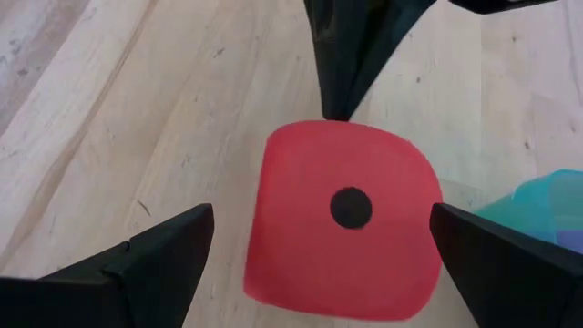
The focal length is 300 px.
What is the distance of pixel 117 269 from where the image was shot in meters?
0.061

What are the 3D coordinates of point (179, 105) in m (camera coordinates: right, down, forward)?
(-0.081, -0.045, 0.210)

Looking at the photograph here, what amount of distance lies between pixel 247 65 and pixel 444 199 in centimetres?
17.6

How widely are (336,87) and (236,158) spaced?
9.9 centimetres

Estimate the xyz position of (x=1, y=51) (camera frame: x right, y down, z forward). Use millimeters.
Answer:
(-210, -83, 210)

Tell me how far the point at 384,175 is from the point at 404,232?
0.023 meters

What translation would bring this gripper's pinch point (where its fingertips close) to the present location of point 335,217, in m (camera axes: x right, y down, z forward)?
(0.005, 0.000, 0.001)

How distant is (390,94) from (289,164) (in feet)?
0.499

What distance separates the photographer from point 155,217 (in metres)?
0.181

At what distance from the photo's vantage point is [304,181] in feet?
0.373

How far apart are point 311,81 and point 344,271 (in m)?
0.163

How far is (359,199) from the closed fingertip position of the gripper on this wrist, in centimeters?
1.6

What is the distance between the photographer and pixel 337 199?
0.368 feet

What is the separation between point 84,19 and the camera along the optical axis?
0.228 metres

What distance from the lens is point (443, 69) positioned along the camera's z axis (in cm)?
24.9

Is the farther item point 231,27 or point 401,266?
point 231,27

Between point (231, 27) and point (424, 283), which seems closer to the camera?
point (424, 283)

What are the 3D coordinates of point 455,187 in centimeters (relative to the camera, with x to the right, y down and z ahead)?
(11.6, 1.4, 21.1)

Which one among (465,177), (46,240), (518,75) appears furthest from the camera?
(518,75)

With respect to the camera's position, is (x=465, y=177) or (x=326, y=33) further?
(x=465, y=177)

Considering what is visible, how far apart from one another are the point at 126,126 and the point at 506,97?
299 millimetres

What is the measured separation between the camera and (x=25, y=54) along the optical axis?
0.693ft

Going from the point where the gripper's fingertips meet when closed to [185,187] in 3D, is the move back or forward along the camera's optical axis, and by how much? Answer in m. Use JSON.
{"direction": "forward", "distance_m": 0.081}

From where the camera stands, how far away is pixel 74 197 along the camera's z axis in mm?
180

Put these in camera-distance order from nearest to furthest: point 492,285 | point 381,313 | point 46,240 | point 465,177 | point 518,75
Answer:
point 492,285, point 381,313, point 46,240, point 465,177, point 518,75

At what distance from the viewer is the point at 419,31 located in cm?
26.1

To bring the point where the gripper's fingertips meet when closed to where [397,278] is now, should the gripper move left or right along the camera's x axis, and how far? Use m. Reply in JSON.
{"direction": "right", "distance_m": 0.027}
